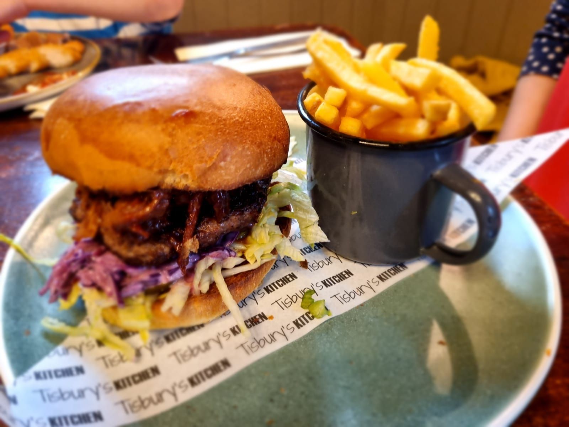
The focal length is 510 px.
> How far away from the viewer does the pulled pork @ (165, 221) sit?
Approx. 234 millimeters.
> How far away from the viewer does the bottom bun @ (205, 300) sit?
Approx. 237 millimeters.
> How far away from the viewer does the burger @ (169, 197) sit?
Approx. 229 millimeters.
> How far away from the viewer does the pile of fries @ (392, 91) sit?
Approx. 235 millimeters.
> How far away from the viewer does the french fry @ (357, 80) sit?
Approx. 234 millimeters.
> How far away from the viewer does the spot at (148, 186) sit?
Approx. 217 millimeters.
